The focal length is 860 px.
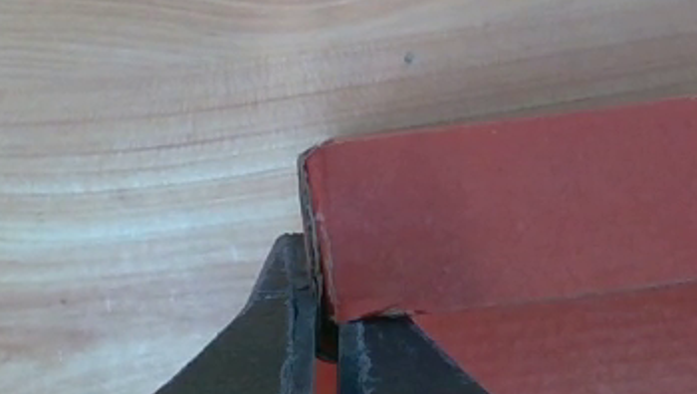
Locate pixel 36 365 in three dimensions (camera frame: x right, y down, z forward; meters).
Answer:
(-0.070, 0.038, 0.194)

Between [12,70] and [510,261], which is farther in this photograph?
[12,70]

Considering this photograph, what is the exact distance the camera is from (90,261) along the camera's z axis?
0.629 feet

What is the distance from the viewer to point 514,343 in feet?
0.61

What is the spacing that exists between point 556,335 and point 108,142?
0.11 metres

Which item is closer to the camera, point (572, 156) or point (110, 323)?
point (572, 156)

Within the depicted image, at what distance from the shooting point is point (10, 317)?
0.19 meters

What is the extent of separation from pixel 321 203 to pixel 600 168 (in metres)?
0.04

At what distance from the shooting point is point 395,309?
0.346 feet

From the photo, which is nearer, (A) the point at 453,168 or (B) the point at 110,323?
(A) the point at 453,168

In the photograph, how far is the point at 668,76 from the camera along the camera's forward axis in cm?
18.7

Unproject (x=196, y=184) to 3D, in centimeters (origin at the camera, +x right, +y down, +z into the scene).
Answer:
(-3.4, -0.3, 19.0)

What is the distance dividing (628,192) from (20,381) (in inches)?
5.73

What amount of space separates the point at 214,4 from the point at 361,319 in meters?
0.10

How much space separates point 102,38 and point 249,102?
3.6cm

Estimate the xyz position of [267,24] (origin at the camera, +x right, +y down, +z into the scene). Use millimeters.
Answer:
(-18, -38, 187)

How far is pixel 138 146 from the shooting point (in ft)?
0.62

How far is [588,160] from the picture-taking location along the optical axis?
0.349 feet

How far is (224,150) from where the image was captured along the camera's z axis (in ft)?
0.62

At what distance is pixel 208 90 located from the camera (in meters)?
0.19
